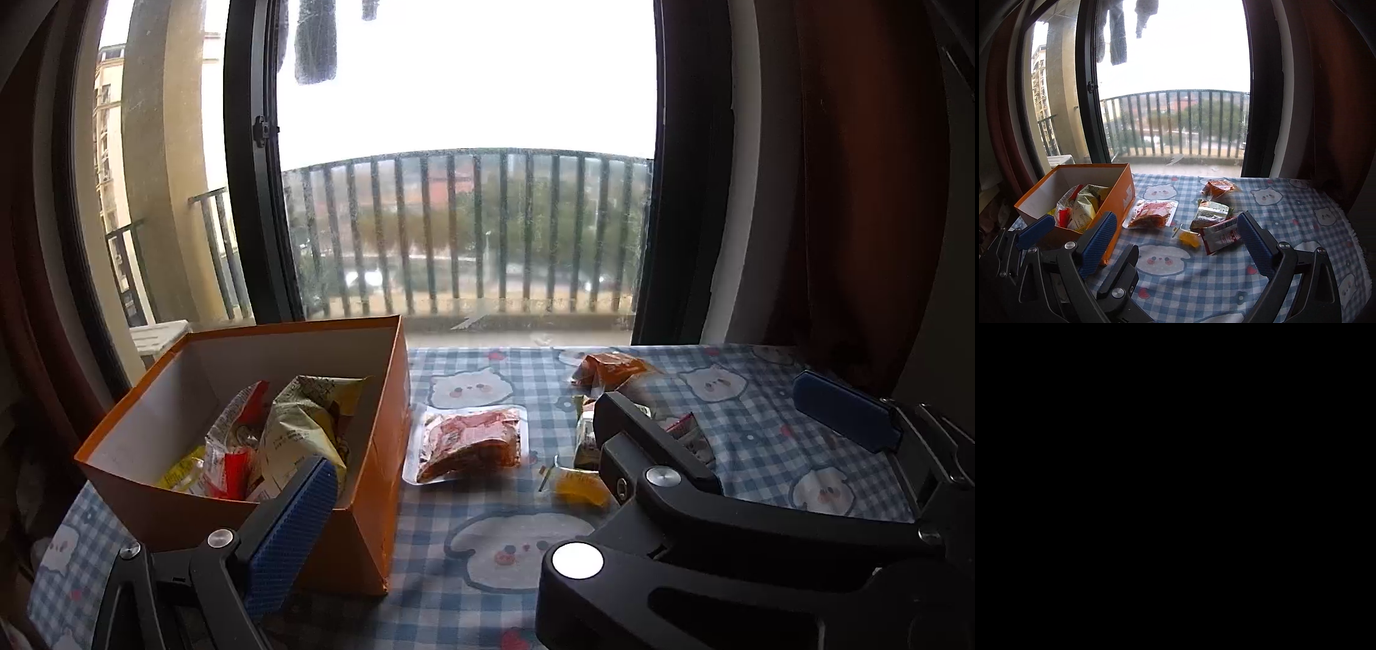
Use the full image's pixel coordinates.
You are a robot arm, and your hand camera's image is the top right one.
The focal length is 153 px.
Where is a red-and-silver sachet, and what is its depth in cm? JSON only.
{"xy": [1223, 236], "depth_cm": 29.0}
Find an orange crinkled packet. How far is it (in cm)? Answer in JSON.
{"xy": [1220, 187], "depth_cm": 41.2}
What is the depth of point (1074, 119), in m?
2.053
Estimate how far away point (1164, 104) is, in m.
0.635
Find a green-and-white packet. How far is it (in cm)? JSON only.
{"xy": [1212, 214], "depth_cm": 34.2}
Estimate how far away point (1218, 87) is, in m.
0.561
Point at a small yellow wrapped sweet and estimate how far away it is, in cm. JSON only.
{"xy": [1190, 236], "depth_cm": 30.1}
